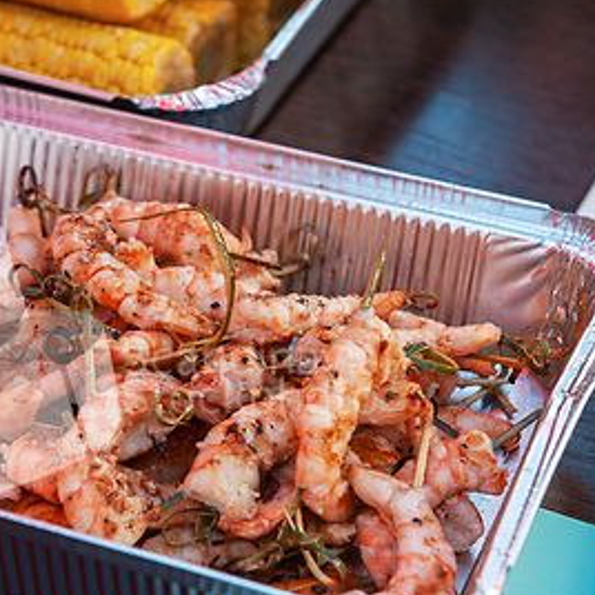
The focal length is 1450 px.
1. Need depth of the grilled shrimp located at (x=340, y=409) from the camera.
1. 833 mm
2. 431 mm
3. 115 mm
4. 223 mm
2
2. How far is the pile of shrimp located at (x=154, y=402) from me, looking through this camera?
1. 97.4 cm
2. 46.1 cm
2
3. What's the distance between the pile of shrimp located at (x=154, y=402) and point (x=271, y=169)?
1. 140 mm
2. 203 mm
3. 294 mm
1
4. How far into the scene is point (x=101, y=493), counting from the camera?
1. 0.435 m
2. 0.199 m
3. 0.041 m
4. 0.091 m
1
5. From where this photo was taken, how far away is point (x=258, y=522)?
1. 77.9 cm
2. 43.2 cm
2
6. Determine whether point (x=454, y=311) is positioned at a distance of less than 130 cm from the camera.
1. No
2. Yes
2
